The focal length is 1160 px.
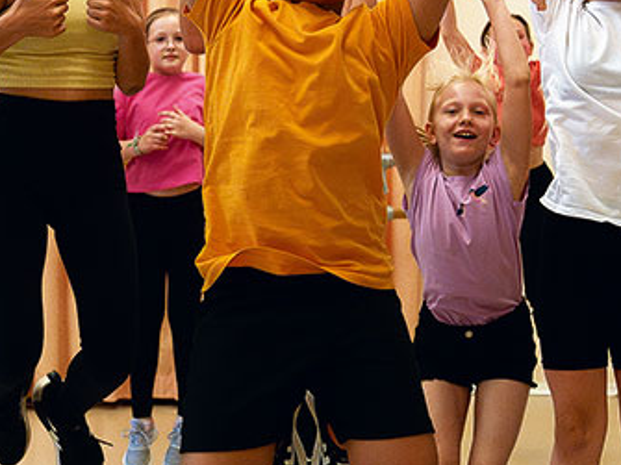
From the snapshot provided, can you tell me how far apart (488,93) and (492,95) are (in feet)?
0.05

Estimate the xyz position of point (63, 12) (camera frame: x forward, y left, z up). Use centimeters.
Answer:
(221, 47, 42)

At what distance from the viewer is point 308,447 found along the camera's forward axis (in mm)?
2484

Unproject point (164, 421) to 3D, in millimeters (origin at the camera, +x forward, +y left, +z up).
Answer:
(4968, 620, -803)

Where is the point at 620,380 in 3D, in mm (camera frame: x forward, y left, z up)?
(2109, -570, -273)

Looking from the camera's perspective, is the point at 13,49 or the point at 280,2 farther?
the point at 13,49

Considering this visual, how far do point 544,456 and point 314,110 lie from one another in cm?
259

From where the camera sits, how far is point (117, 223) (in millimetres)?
2485

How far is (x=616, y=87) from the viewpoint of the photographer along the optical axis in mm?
2154

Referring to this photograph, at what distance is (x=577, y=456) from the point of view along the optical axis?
7.18ft

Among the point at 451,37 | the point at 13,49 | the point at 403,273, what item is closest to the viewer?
the point at 13,49

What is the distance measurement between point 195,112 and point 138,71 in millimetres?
1536

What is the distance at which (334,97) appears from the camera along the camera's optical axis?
6.25 feet

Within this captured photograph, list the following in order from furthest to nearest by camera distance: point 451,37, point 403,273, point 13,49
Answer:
point 403,273 > point 451,37 > point 13,49

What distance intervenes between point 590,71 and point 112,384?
121 cm

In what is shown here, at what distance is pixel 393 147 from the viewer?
270cm

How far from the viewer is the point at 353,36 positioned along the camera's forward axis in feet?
6.37

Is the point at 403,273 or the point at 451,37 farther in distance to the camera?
the point at 403,273

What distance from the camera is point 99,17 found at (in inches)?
86.5

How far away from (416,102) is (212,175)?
333 cm

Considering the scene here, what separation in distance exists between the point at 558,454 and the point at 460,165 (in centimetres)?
72

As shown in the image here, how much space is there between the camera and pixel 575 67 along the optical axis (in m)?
2.19
